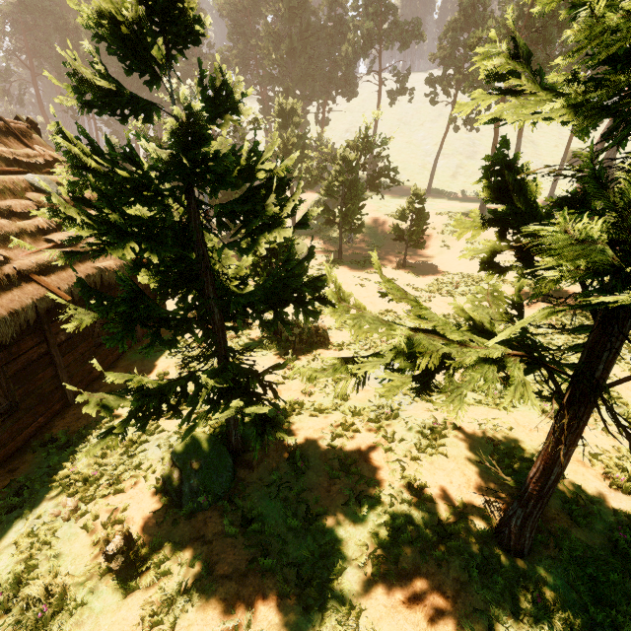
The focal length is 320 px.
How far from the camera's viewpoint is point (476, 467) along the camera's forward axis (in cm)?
711

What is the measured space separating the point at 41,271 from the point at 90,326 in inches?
97.0

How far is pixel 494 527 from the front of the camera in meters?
5.97

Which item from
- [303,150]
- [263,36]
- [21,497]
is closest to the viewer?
[21,497]

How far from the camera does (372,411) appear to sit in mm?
9258

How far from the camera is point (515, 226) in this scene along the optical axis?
4.95m

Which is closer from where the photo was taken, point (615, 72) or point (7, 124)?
point (615, 72)

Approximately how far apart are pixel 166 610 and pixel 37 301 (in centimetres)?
725

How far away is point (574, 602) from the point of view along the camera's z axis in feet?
16.5

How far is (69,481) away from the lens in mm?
7098

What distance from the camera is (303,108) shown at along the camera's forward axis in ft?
169

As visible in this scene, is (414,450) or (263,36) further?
(263,36)

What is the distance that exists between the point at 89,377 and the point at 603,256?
1254cm

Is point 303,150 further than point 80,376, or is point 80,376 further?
point 303,150

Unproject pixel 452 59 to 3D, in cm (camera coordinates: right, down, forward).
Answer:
(1656, -3102, 3825)

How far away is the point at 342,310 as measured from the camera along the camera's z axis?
4.60 m

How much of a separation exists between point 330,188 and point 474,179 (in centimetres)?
3972

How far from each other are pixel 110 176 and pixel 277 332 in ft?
35.0

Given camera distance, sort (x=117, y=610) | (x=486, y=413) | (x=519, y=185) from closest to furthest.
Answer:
(x=519, y=185) < (x=117, y=610) < (x=486, y=413)

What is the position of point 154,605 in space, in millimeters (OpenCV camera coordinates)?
(-2658, 4789, 5203)

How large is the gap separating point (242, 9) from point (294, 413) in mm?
63881

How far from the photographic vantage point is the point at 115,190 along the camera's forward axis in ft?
15.4

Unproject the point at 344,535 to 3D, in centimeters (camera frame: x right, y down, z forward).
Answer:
(55, 418, 599)
